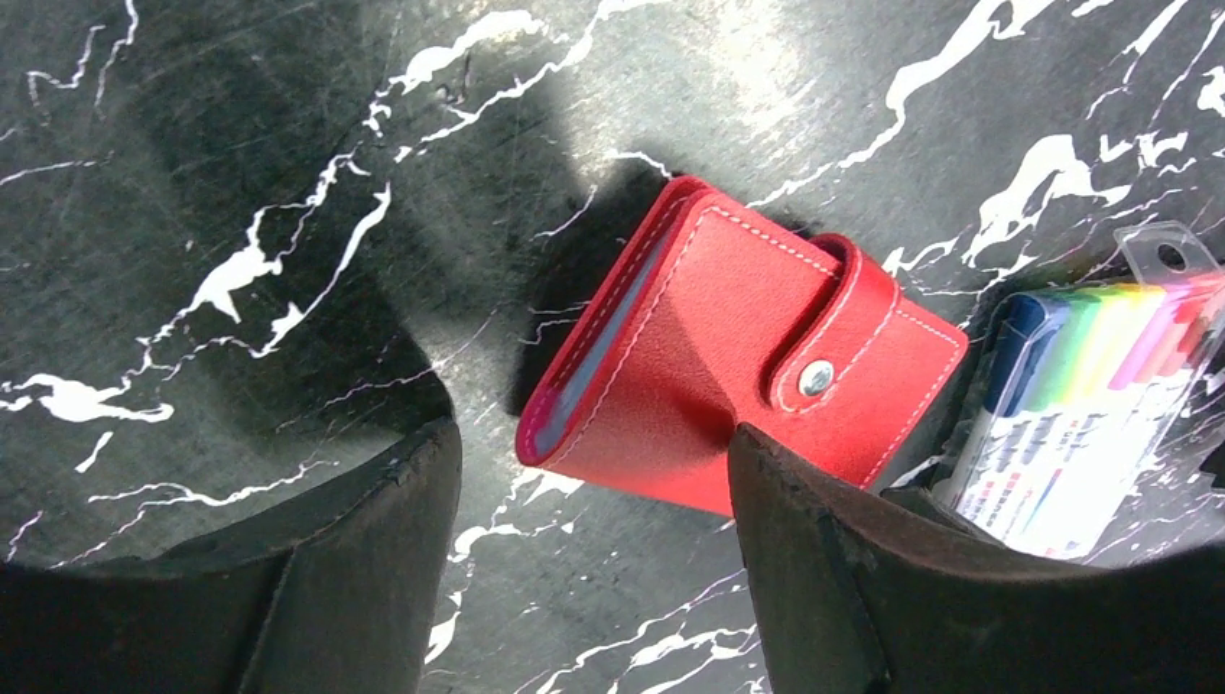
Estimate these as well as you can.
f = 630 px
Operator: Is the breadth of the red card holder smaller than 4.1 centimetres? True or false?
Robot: false
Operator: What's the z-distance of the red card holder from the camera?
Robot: about 13.6 centimetres
